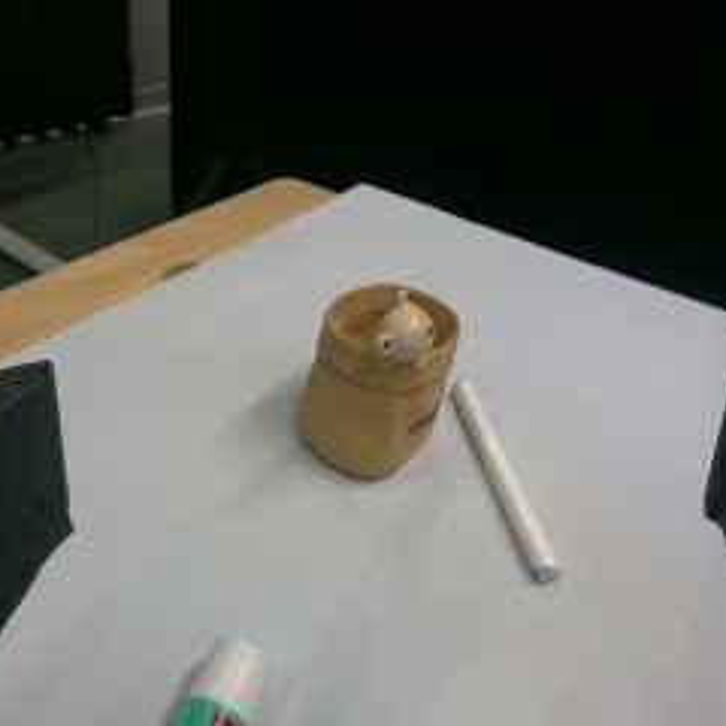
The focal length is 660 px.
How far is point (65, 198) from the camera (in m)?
1.991
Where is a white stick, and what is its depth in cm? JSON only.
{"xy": [539, 555], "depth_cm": 31.2}
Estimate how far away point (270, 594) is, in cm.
29.0
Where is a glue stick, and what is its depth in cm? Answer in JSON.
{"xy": [222, 694], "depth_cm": 22.7}
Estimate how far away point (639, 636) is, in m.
0.296
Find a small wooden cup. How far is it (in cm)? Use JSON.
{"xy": [370, 400], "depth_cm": 32.7}
